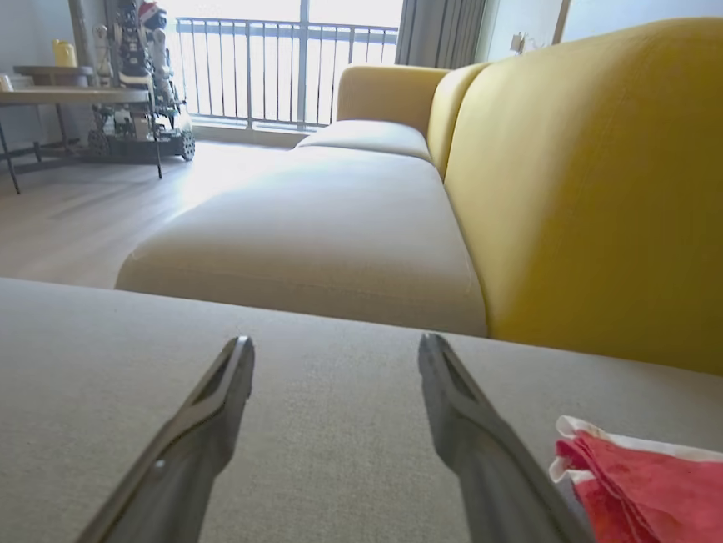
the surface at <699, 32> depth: 15.8 inches
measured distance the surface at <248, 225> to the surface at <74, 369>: 16.4 inches
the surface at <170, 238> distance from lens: 24.7 inches
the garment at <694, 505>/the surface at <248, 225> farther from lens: The surface at <248, 225>
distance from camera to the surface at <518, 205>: 22.2 inches
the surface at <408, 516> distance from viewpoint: 8.5 inches
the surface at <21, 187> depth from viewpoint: 76.4 inches
